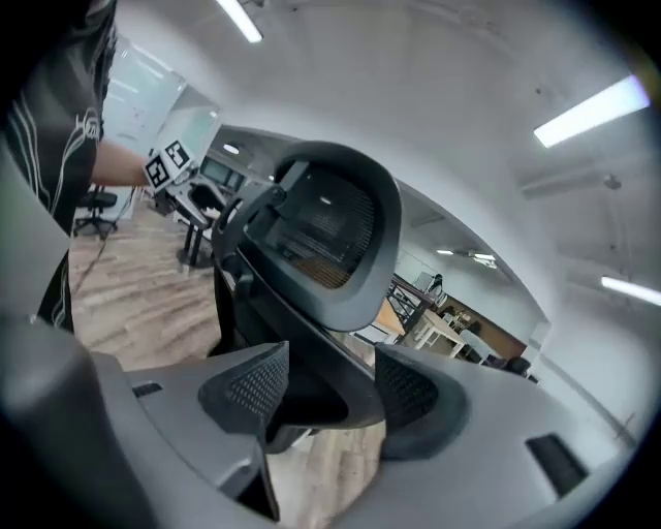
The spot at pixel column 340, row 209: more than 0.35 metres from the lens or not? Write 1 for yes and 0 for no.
0
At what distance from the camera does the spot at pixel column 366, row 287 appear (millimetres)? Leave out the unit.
176
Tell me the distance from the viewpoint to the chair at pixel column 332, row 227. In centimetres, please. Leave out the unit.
19.8
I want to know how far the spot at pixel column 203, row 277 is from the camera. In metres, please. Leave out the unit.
1.647
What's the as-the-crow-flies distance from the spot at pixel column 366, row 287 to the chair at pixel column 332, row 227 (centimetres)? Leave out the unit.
8.7
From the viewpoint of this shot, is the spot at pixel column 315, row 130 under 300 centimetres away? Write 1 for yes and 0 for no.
1
